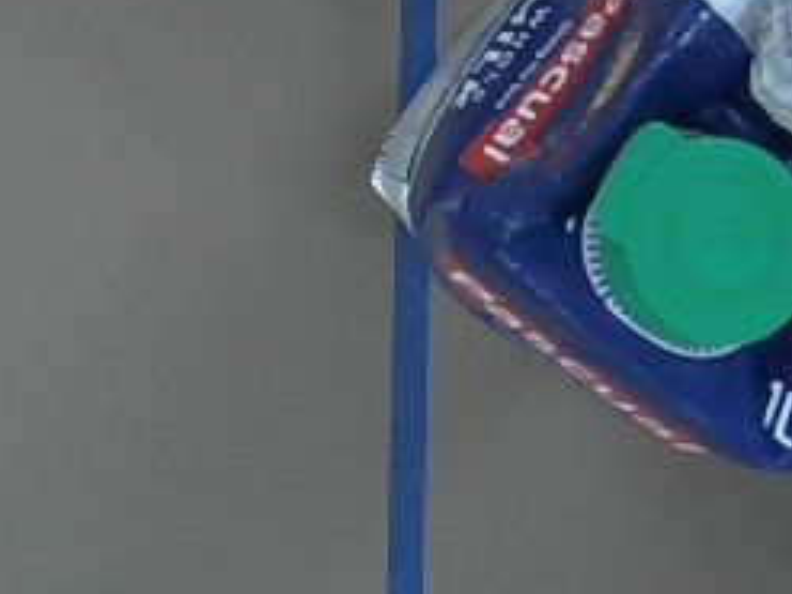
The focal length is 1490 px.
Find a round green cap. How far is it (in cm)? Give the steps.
Location: (710, 242)
Edge pixels: (680, 352), (726, 139)
Span in pixels = sqrt((726 - 680)^2 + (352 - 139)^2) = 218 px
True span ≈ 3.2 cm
Distance = focal length * true span / span in pixels = 1490 * 3.2 / 218 = 21.9 cm
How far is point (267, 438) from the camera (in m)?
0.41
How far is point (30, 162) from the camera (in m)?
0.41
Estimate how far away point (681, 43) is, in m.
0.21
